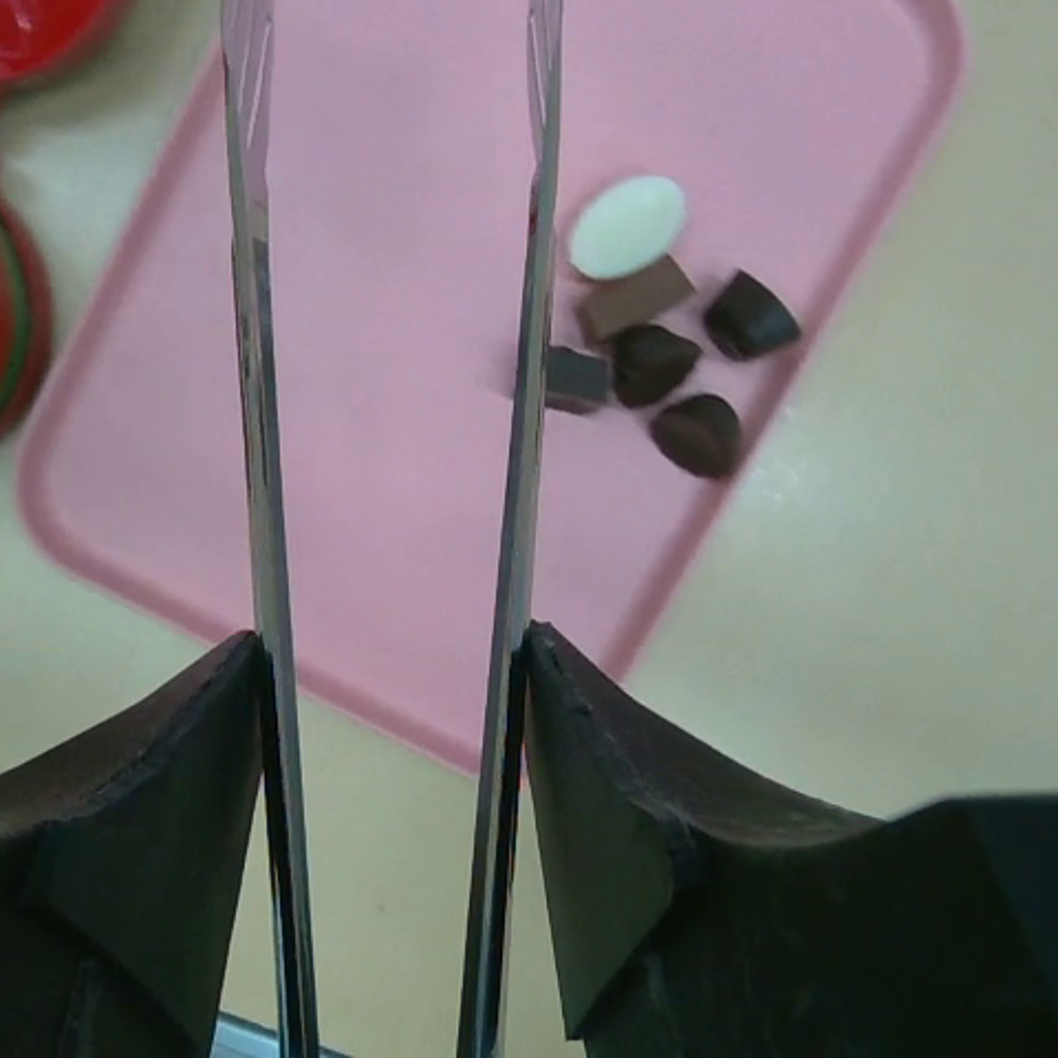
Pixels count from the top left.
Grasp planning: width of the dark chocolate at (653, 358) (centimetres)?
2.6 centimetres, roughly.

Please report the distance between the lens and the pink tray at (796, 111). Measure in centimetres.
I'd say 28.9 centimetres.

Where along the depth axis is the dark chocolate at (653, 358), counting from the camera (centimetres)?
About 27.7 centimetres from the camera.

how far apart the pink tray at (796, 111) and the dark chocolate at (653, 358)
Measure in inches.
Roughly 4.0 inches in a straight line.

